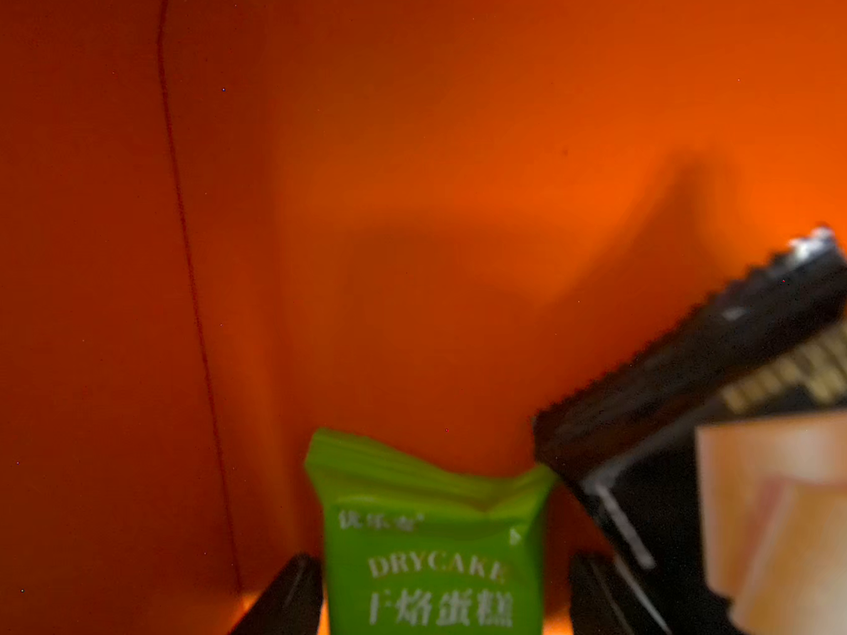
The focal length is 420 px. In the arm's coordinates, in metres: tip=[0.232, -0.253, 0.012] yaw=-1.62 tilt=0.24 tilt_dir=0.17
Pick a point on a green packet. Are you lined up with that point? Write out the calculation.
Green packet: at (430, 614)
Where the gripper would land: (448, 570)
Gap right in the image ≈ -0.003 m
Gap up in the image ≈ -0.001 m
Image right, in the arm's axes = (cos(yaw), sin(yaw)) = (cos(-1.62), sin(-1.62)) = (-0.049, -0.999)
Image up, in the arm's axes = (-sin(yaw), cos(yaw)) = (0.999, -0.049)
Move = gap right · image right + gap up · image up = -0.003 · (-0.049, -0.999) + (-0.001) · (0.999, -0.049) = (-0.001, 0.003) m
New position = tip + move = (0.232, -0.253) + (-0.001, 0.003) = (0.231, -0.250) m
Distance to move = √((-0.001)² + 0.003²) = 0.003 m
Lined up (within 0.02 m)? 0.003 < 0.02, so yes
